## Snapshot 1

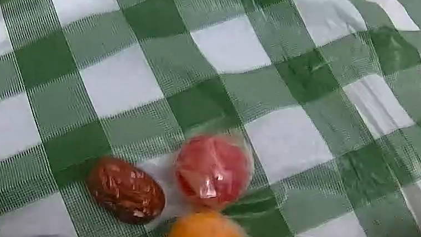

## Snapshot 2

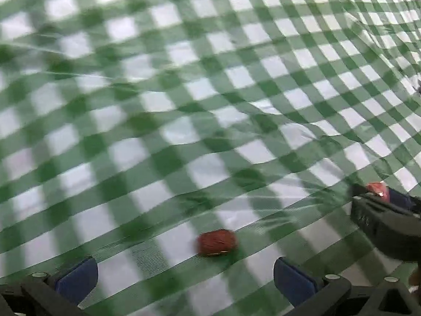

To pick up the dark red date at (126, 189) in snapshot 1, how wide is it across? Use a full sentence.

The true width of the dark red date at (126, 189) in snapshot 1 is 2.3 centimetres.

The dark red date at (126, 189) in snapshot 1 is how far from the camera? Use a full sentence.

Relative to the camera, the dark red date at (126, 189) in snapshot 1 sits at a depth of 16.9 centimetres.

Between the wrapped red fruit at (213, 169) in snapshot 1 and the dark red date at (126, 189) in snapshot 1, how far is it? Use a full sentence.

The actual distance between the dark red date at (126, 189) in snapshot 1 and the wrapped red fruit at (213, 169) in snapshot 1 is close to 3.7 centimetres.

